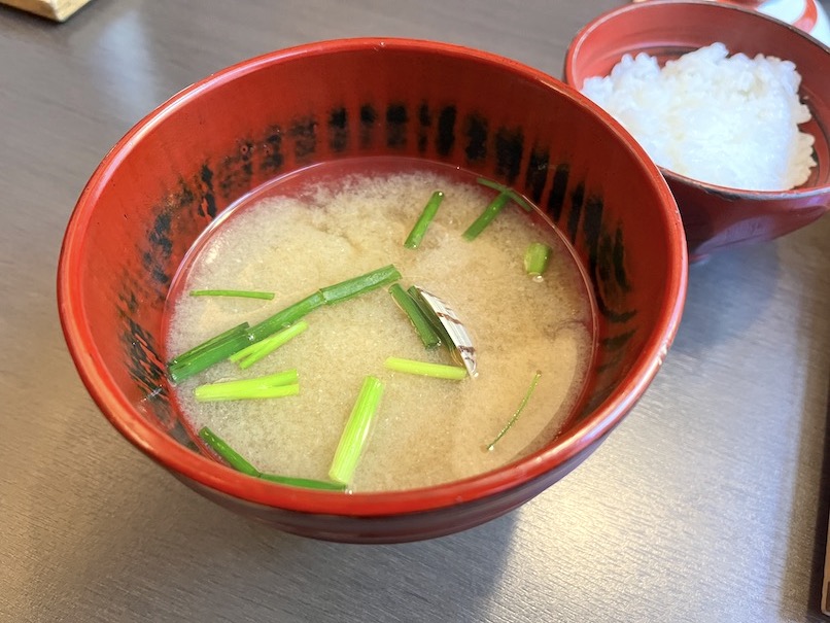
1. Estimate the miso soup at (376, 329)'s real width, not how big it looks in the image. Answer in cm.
9.7 cm.
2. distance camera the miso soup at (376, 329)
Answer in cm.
22.9 cm.
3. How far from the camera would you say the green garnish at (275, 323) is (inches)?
8.9 in.
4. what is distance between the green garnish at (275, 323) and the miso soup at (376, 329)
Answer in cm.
2.3 cm.
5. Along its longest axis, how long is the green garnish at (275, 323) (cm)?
5.6 cm.
